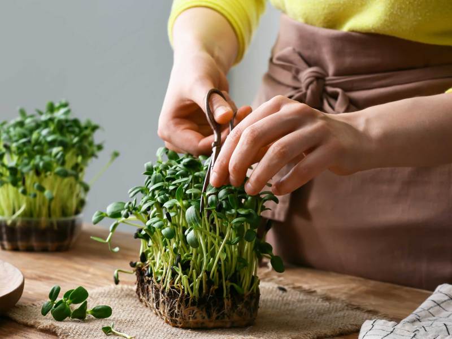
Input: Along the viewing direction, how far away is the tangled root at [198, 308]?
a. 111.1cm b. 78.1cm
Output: b. 78.1cm
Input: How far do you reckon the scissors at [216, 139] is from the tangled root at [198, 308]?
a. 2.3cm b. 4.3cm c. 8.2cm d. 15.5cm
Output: d. 15.5cm
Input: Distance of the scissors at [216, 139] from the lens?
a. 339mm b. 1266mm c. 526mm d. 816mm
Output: d. 816mm
